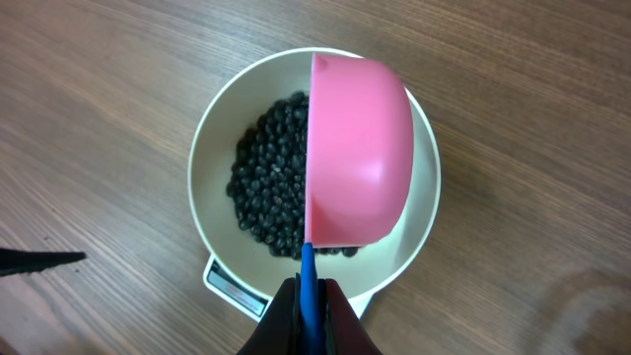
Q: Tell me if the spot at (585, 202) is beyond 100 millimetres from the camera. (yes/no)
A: Yes.
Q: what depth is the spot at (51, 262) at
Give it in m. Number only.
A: 0.227
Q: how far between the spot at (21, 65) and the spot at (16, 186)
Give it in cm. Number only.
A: 15.8
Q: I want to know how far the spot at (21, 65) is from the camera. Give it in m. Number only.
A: 0.413
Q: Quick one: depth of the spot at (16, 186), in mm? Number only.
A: 414
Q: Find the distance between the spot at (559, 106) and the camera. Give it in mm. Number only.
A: 259
